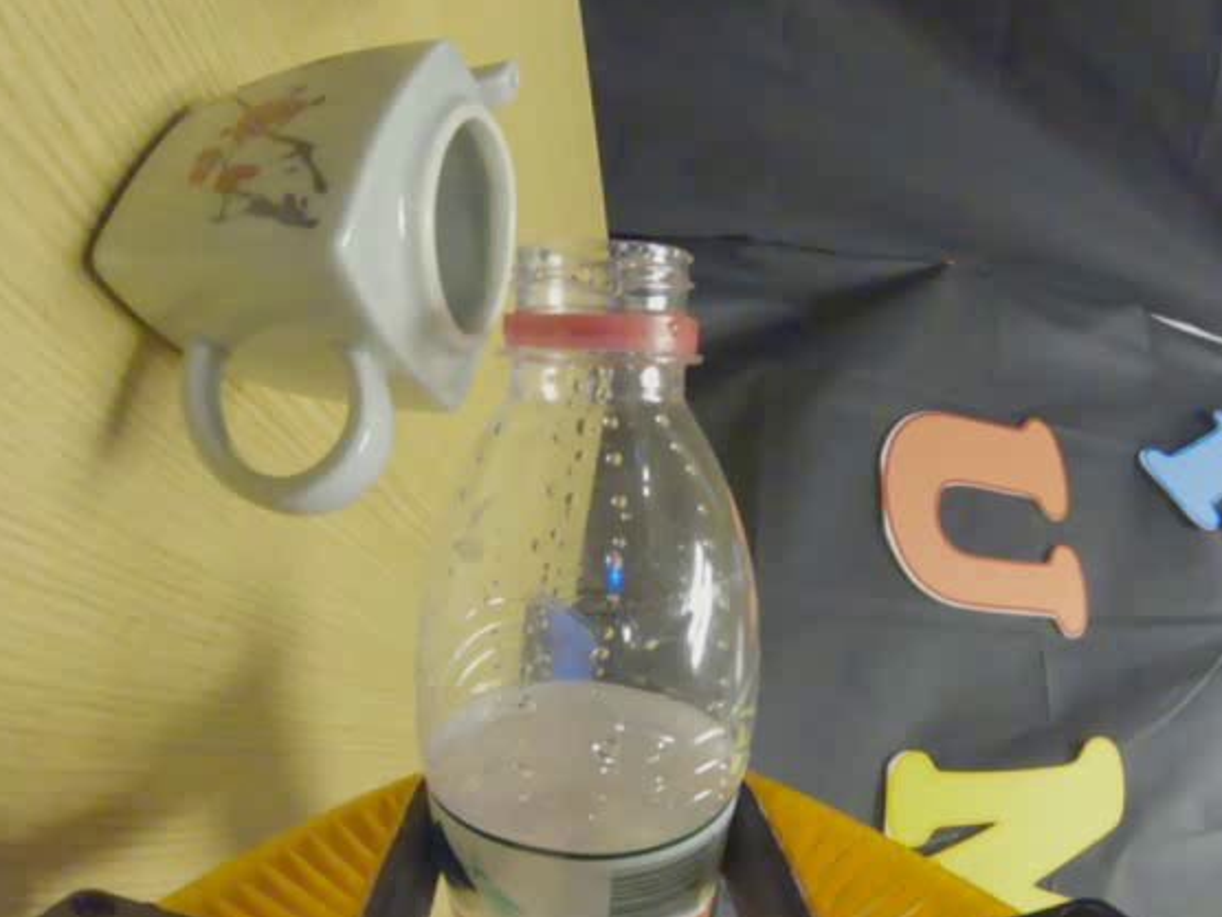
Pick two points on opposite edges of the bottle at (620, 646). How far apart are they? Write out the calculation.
Actual span ≈ 5.2 cm
Edges: (418, 646), (757, 646)
Span in pixels = 757 - 418 = 339 px
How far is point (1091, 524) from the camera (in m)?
0.67
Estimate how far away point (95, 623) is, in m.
0.15
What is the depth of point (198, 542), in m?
0.19
